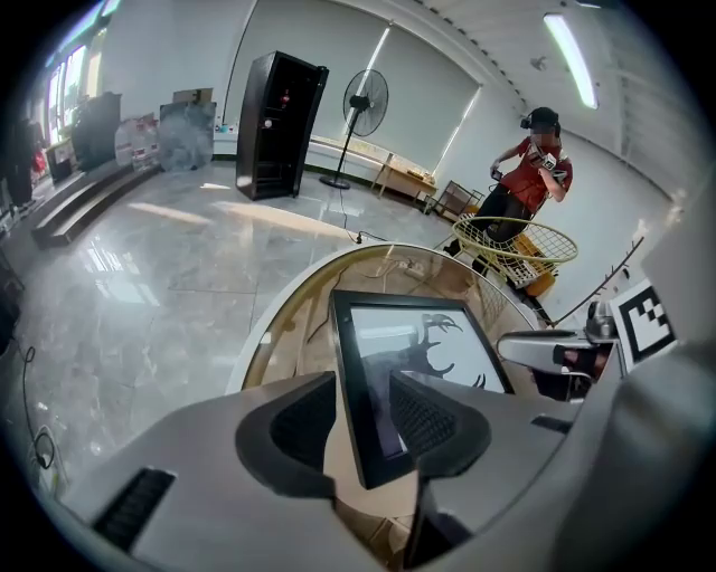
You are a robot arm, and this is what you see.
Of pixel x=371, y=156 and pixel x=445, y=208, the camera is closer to pixel x=371, y=156.
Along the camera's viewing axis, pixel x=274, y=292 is 66 cm out.
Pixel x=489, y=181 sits 252 cm from the camera.
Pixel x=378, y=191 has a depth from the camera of 240 cm.
